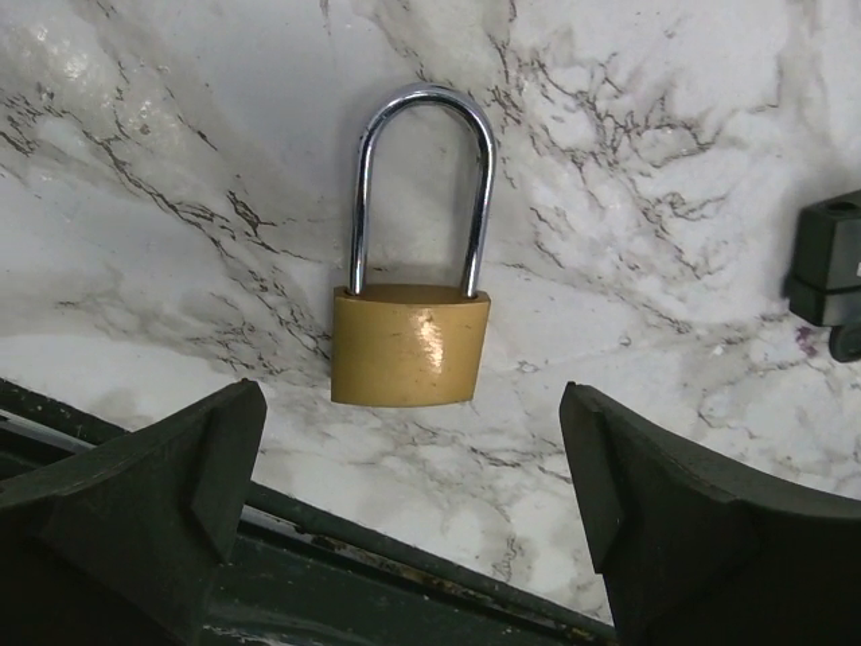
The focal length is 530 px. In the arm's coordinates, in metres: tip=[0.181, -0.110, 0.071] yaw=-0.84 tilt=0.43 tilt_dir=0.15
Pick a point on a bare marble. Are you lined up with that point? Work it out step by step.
Bare marble: pixel (180, 133)
Where the gripper would land: (386, 325)
Gap right in the picture ≈ -0.056 m
Gap up in the picture ≈ 0.064 m
Picture right, in the arm's axes = (cos(yaw), sin(yaw)) = (cos(-0.84), sin(-0.84)) = (0.667, -0.745)
Picture up, in the arm's axes = (-sin(yaw), cos(yaw)) = (0.745, 0.667)
Move = gap right × picture right + gap up × picture up = -0.056 × (0.667, -0.745) + 0.064 × (0.745, 0.667) = (0.010, 0.084) m
Goal = tip + move = (0.181, -0.110) + (0.010, 0.084) = (0.191, -0.026) m
Distance to move = √(0.010² + 0.084²) = 0.085 m
Lined up (within 0.02 m)? 0.085 ≥ 0.02, so no
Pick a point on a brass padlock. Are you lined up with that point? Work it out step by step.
Brass padlock: pixel (408, 342)
Where the gripper would land: (386, 325)
Gap right in the picture ≈ 0.008 m
Gap up in the picture ≈ -0.008 m
Picture right, in the arm's axes = (cos(yaw), sin(yaw)) = (cos(-0.84), sin(-0.84)) = (0.667, -0.745)
Picture up, in the arm's axes = (-sin(yaw), cos(yaw)) = (0.745, 0.667)
Move = gap right × picture right + gap up × picture up = 0.008 × (0.667, -0.745) + (-0.008) × (0.745, 0.667) = (-0.001, -0.011) m
Goal = tip + move = (0.181, -0.110) + (-0.001, -0.011) = (0.180, -0.121) m
Distance to move = √((-0.001)² + (-0.011)²) = 0.011 m
Lined up (within 0.02 m)? 0.011 < 0.02, so yes
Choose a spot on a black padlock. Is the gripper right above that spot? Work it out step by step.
Black padlock: pixel (824, 285)
Where the gripper would land: (386, 325)
Gap right in the picture ≈ 0.178 m
Gap up in the picture ≈ 0.000 m
Picture right, in the arm's axes = (cos(yaw), sin(yaw)) = (cos(-0.84), sin(-0.84)) = (0.667, -0.745)
Picture up, in the arm's axes = (-sin(yaw), cos(yaw)) = (0.745, 0.667)
Move = gap right × picture right + gap up × picture up = 0.178 × (0.667, -0.745) + 0.000 × (0.745, 0.667) = (0.119, -0.133) m
Goal = tip + move = (0.181, -0.110) + (0.119, -0.133) = (0.300, -0.243) m
Distance to move = √(0.119² + (-0.133)²) = 0.178 m
Lined up (within 0.02 m)? 0.178 ≥ 0.02, so no
